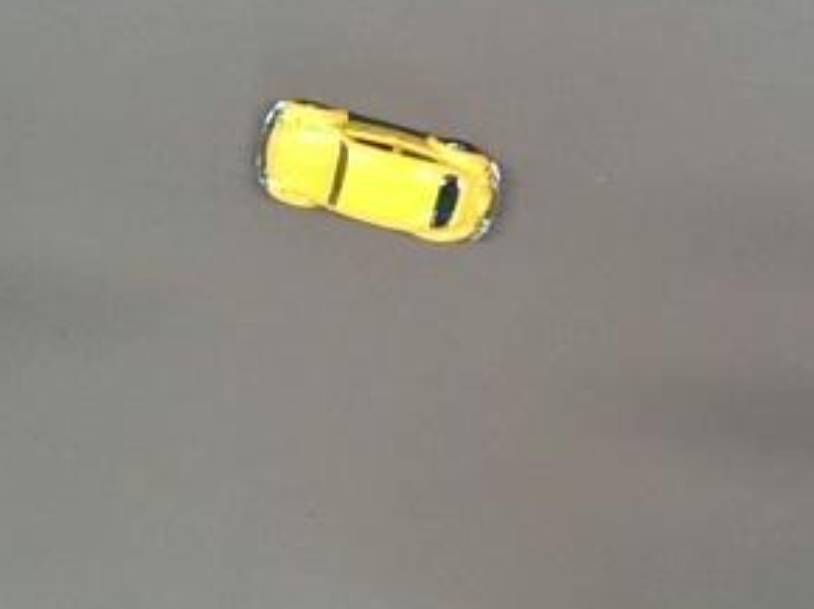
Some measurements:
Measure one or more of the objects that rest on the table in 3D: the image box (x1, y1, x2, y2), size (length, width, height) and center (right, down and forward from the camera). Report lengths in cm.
- yellow toy car: [255, 101, 502, 241], [10.9, 4.4, 3.4], [-1.2, -6.1, 50.2] cm

